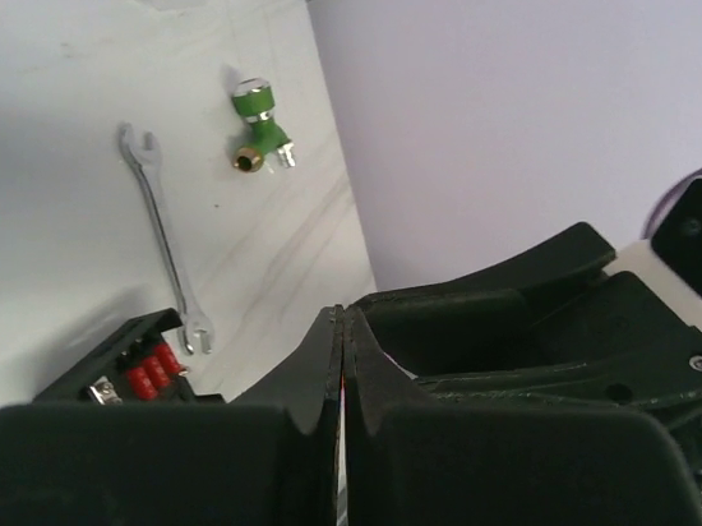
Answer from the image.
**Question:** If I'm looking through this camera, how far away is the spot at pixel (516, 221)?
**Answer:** 747 millimetres

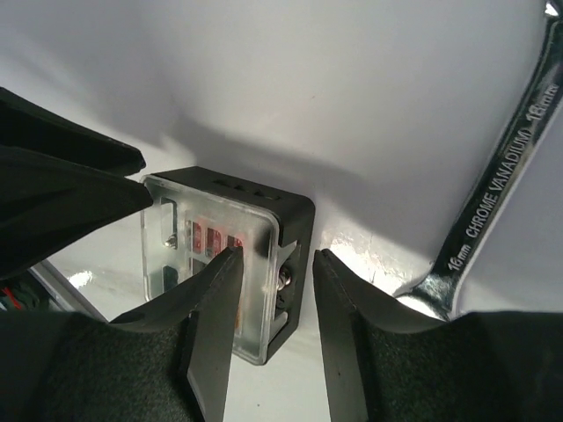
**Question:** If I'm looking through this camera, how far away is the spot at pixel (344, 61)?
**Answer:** 150 millimetres

